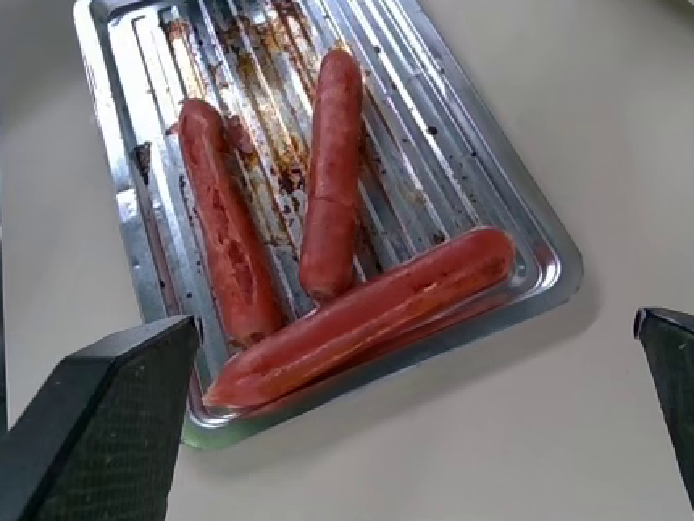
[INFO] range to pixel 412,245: 23 centimeters
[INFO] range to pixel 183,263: 24 centimeters
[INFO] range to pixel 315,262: 21 centimeters
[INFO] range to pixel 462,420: 20 centimeters
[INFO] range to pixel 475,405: 20 centimeters
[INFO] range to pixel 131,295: 24 centimeters
